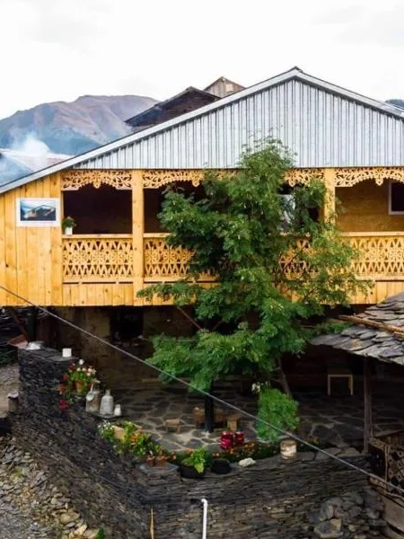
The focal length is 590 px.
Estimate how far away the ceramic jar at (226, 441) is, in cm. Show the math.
Opposite edges: (226, 430), (226, 450)
True span ≈ 37.3 cm
Span in the image = 450 - 430 = 20 px
Depth = focal length · true span / span in the image = 590 · 37.3 / 20 = 1100.3 cm
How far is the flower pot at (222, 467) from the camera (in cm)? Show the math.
Opposite edges: (210, 466), (231, 466)
True span ≈ 36.6 cm
Span in the image = 231 - 210 = 21 px
Depth = focal length · true span / span in the image = 590 · 36.6 / 21 = 1028.3 cm
